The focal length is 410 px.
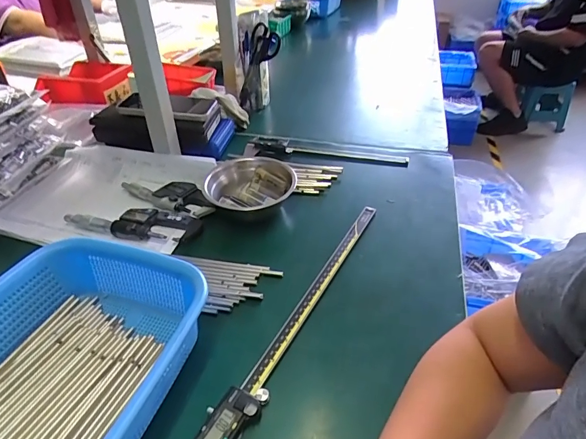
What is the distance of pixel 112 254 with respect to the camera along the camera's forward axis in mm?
428

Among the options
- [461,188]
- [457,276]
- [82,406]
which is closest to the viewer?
[82,406]

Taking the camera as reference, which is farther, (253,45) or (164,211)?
(253,45)

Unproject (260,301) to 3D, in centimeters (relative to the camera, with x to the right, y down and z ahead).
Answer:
(-3.6, 9.3, 45.9)

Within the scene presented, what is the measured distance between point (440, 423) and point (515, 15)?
7.259 feet

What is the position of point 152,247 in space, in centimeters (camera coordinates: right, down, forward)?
(-18.2, 3.6, 52.8)

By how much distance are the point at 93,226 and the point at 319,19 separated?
1.03 metres

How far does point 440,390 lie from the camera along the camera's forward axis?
0.31 meters

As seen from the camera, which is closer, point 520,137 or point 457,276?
point 457,276

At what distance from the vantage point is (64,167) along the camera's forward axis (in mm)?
652

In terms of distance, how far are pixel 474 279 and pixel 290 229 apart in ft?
2.25

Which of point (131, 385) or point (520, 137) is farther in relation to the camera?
point (520, 137)

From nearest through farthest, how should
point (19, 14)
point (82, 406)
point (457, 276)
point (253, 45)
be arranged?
point (82, 406), point (457, 276), point (253, 45), point (19, 14)

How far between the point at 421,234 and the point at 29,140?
0.59 m

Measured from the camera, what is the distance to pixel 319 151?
2.306 feet

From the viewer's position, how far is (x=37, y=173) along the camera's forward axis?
0.62 metres

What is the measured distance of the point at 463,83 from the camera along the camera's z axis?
206.8 cm

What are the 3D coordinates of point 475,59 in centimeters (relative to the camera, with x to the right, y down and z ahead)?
(90.8, -79.6, 202.8)

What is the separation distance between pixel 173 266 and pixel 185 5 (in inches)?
51.28

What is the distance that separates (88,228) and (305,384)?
35.6 cm

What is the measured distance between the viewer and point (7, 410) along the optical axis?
0.35 meters

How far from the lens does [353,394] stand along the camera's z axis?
1.230ft

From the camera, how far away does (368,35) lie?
5.081 feet
